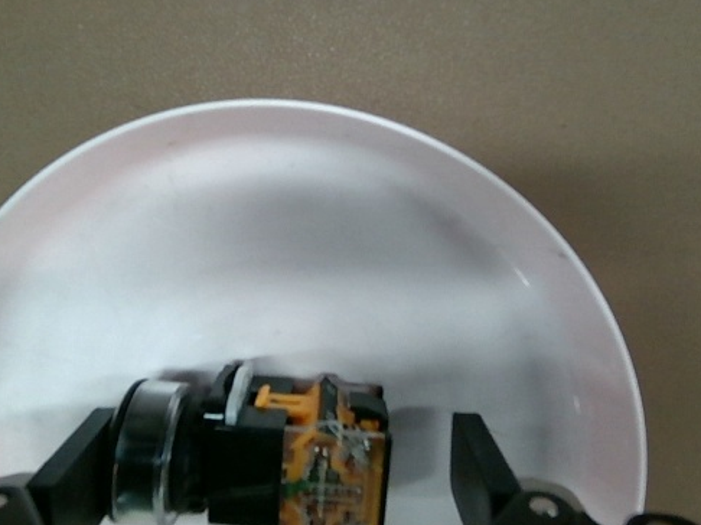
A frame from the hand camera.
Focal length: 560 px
1. Tell the distance of the fingers tips to the plate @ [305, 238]. In inches, please. A rough figure will do. Just the number.
2
